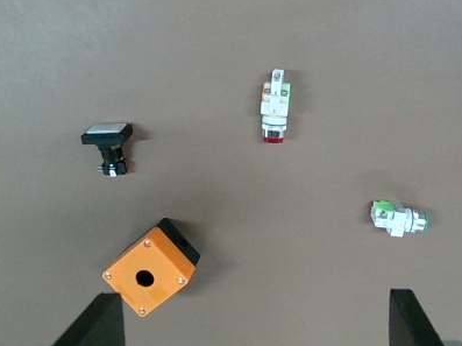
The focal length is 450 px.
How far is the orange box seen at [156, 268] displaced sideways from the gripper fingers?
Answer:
I'd say 14.1 cm to the left.
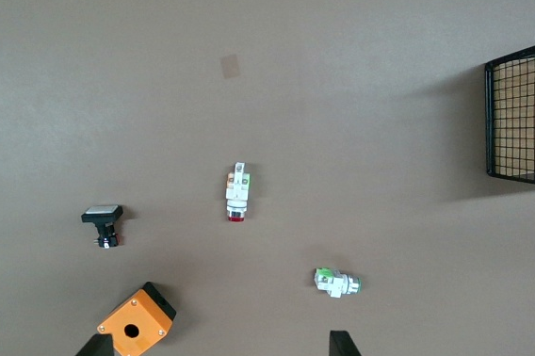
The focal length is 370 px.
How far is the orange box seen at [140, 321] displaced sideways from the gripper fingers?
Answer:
I'd say 14.1 cm to the left.
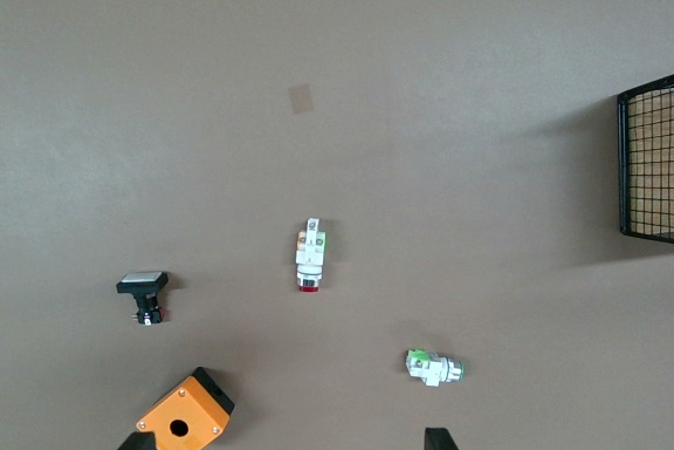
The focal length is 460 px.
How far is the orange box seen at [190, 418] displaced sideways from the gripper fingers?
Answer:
I'd say 14.1 cm to the left.
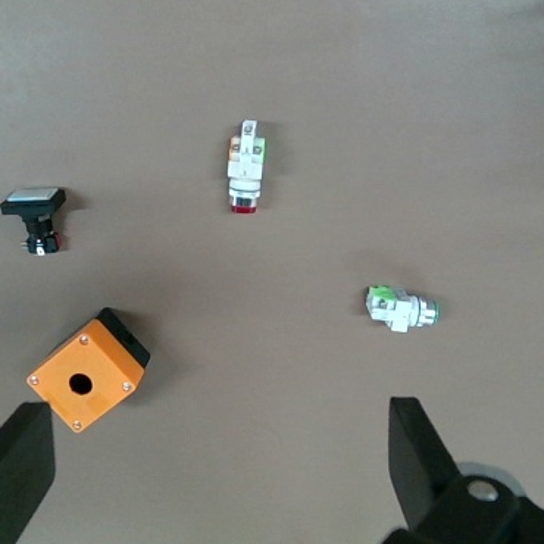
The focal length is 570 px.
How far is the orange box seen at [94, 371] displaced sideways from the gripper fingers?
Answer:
I'd say 14.1 cm to the left.
